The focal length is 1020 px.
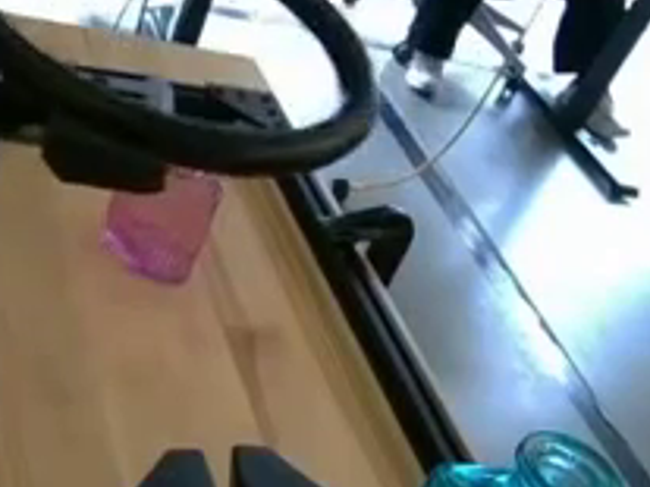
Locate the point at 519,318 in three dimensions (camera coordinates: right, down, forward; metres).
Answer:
(0.450, 0.185, 2.587)

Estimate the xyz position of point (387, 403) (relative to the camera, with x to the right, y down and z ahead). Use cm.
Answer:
(3.6, 9.8, 63.7)

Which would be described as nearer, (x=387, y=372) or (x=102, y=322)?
(x=102, y=322)

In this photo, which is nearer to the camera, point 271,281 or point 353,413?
point 353,413

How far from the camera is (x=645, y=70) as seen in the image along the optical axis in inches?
168.42

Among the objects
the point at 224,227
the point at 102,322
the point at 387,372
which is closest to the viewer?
the point at 102,322

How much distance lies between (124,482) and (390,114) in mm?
2873

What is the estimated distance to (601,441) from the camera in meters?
2.278

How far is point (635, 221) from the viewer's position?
3.315 metres

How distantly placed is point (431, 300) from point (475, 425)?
0.417m

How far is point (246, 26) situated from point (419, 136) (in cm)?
69.8

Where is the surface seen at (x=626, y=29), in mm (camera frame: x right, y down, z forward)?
(928, -670, 3567)

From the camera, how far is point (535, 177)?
3308 mm

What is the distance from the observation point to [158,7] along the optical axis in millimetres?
3124

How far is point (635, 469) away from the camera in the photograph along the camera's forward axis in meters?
2.247

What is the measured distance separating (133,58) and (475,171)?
7.830 feet

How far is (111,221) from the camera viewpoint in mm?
646

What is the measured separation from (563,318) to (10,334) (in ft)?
7.380

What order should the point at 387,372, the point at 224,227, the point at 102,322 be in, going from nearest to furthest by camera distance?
the point at 102,322 < the point at 387,372 < the point at 224,227

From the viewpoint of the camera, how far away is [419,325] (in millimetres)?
2390

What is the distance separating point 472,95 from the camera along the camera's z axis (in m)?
3.656

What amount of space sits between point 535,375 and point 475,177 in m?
0.892
